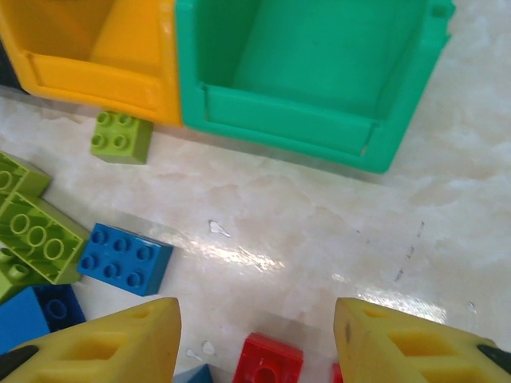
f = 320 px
Gripper pointing at the lime green brick @ [121, 139] with under 50 mm of offset from its axis? (Y/N)
N
Is the gripper currently to the right of the blue brick @ [130, 261], so that it must move left? (Y/N)
Y
Which way and how far, horizontally and vertically, to line the fingers up with the red lego @ [268, 361]?
For the TCP to aim directly at the red lego @ [268, 361], the required in-plane correction is 6 mm to the right and 74 mm down.
How much further along its pointing direction must the tool tip go to reach the level of the lime green brick @ [121, 139]?
The lime green brick @ [121, 139] lies ahead of the gripper tips, along the gripper axis, by 134 mm.
Ignoring left-right and up-down, how far ahead of the fingers along the approach axis is the red lego @ [268, 361]?
The remaining forward travel before the fingers are even with the red lego @ [268, 361] is 38 mm.
